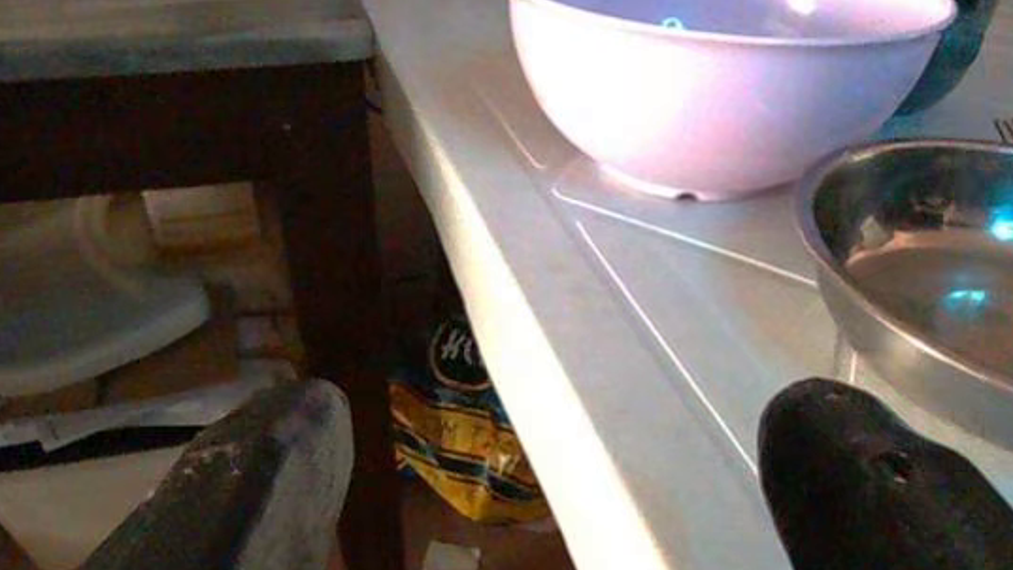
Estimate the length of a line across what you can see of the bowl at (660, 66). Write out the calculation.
True span ≈ 12.8 cm
Edges: (520, 58), (917, 81)
Span in pixels = sqrt((917 - 520)^2 + (81 - 58)^2) = 398 px
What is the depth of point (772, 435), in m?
0.10
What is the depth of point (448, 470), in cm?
86.0
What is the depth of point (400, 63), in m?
0.37
